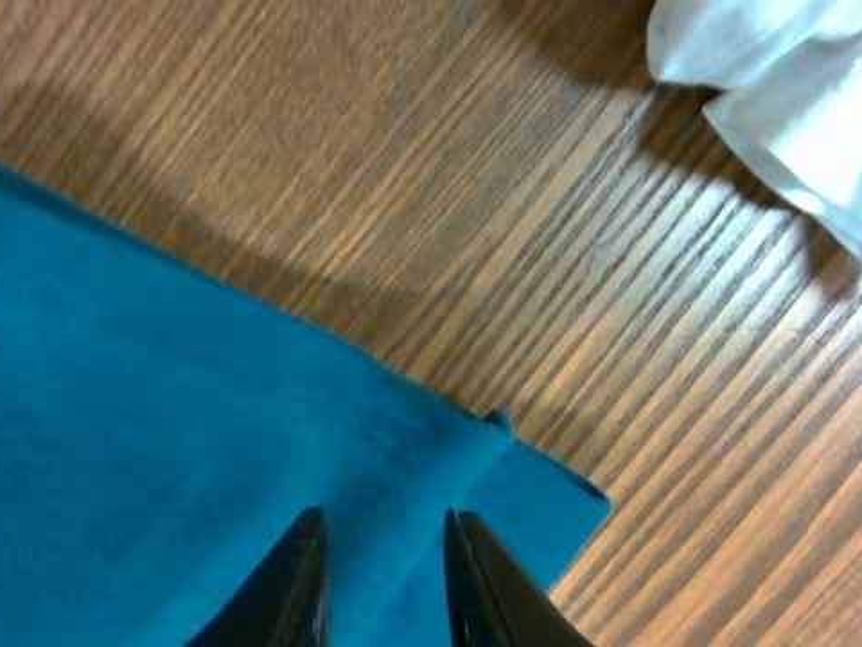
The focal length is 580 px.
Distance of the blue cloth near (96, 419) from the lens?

14.4 cm

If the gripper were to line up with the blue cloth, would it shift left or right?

left

